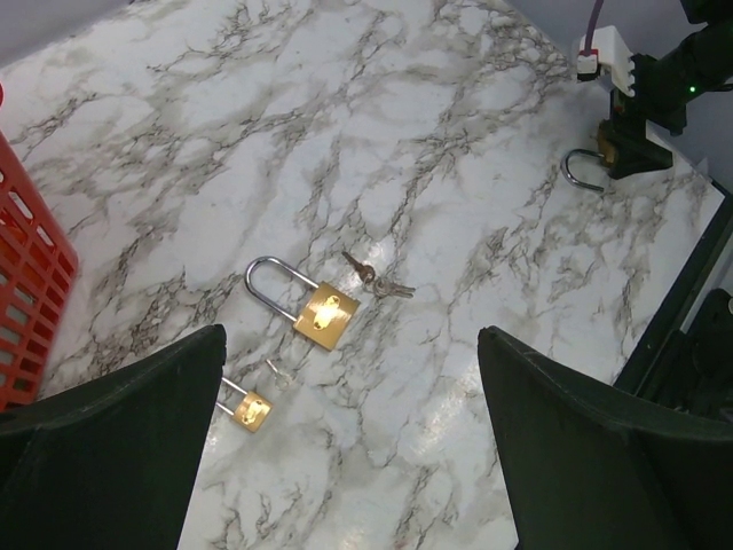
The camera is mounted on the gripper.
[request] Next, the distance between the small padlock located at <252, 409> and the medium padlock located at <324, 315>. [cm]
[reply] That's roughly 10.9 cm.
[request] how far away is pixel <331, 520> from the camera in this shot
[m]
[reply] Maybe 0.402 m.
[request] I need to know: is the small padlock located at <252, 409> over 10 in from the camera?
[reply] yep
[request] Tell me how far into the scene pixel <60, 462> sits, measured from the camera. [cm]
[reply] The depth is 7.2 cm.
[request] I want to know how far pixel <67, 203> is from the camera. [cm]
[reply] 43.3 cm, roughly.
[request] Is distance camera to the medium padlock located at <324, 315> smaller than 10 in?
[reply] nope
